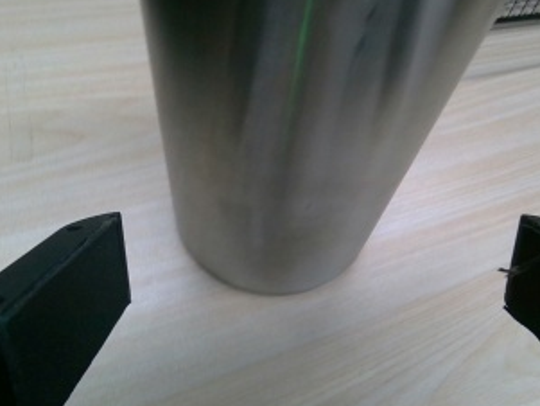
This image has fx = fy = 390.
I want to know how far pixel 296,187 is from the camera. [cm] Just the number.
Answer: 10.5
What distance is pixel 178,36 from the camera at? [cm] Just the number.
Answer: 8.4
Depth of the tumbler located at 284,182 from the viewer? [cm] Just the number.
Answer: 10.3
Tell me if pixel 452,18 is beyond 4 cm from the camera.
Answer: Yes
So how far away from us is pixel 275,288 in this picture? [cm] Just the number.
Answer: 15.2
Give me the range from the camera to pixel 395,211. [cm] Just the number.
Answer: 18.9
